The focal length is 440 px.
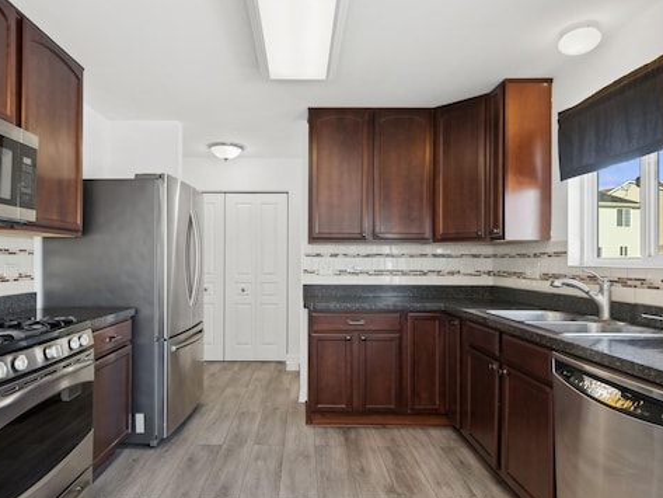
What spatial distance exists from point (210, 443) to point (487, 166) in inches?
105

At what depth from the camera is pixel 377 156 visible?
348 centimetres

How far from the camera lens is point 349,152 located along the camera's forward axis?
11.4 feet

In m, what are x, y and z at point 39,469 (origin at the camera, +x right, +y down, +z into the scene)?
(-1.12, 0.85, 1.61)

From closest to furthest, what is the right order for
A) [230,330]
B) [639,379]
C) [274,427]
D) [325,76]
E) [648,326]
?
[639,379] < [648,326] < [325,76] < [274,427] < [230,330]

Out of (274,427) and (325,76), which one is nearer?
(325,76)

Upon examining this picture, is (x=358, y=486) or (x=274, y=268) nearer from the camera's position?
(x=358, y=486)

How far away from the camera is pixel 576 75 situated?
9.05ft

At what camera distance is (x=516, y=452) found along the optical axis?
2.23 meters

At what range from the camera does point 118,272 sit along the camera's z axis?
2.71 metres

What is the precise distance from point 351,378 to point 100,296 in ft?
5.89

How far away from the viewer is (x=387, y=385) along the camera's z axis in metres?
3.20

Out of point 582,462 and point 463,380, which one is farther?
point 463,380

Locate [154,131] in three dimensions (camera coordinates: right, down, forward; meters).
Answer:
(-1.49, -1.00, 3.62)

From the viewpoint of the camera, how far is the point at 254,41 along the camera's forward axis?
2.25 metres

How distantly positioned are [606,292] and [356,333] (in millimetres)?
1510

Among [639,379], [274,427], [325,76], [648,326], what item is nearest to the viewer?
[639,379]

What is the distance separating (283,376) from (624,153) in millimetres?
3430

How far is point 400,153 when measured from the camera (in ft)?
11.5

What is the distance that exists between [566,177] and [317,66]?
5.28ft

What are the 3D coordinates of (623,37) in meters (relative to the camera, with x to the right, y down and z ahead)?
(1.46, -1.07, 2.37)

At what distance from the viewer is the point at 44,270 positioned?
2.69 metres

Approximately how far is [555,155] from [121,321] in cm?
291
